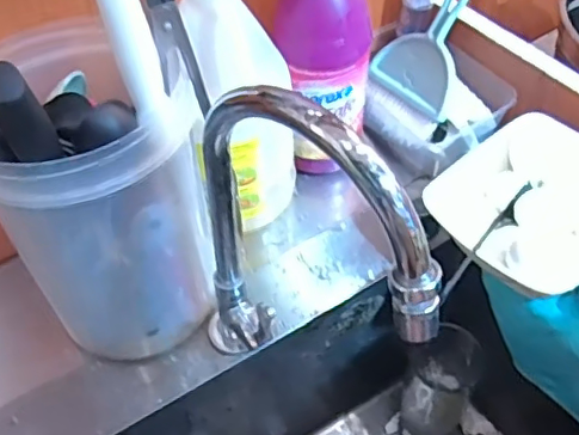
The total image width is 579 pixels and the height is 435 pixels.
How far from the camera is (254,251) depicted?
0.66 metres

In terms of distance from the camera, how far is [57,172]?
0.40 m

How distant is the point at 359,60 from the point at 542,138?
0.18 m

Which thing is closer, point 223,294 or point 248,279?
point 223,294

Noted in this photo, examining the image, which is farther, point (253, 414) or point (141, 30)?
point (253, 414)

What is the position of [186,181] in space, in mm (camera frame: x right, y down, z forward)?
(-73, -26, 478)

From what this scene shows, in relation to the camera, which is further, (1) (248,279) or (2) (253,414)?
(2) (253,414)

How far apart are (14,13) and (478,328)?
48.6 centimetres

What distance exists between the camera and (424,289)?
343 millimetres

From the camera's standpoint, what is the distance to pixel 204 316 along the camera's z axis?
0.57m

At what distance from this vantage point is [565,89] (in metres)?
0.63

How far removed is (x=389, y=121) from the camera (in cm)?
69.7

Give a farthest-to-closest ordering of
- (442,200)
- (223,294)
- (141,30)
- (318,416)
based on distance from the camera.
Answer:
(318,416)
(442,200)
(223,294)
(141,30)

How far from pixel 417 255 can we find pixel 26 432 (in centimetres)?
37.2

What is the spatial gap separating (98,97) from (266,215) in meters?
0.20

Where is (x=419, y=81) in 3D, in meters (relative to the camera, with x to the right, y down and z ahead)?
(0.130, -0.136, 0.688)

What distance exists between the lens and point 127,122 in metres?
0.41

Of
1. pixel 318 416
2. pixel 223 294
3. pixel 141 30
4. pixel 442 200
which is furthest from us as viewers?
pixel 318 416

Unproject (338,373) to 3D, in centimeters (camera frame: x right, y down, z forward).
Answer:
(5.3, 17.0, 73.9)

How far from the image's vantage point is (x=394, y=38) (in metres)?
0.73

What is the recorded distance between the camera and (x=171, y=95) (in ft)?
1.46

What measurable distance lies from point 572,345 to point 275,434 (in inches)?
12.64

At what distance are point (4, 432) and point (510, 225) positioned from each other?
44.9 centimetres
